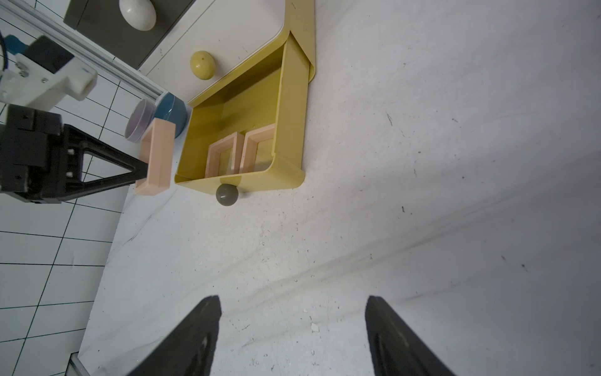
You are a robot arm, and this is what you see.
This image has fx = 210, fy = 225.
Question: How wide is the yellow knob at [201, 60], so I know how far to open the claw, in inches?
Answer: 1.1 in

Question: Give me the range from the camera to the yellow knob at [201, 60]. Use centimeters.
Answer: 24.3 cm

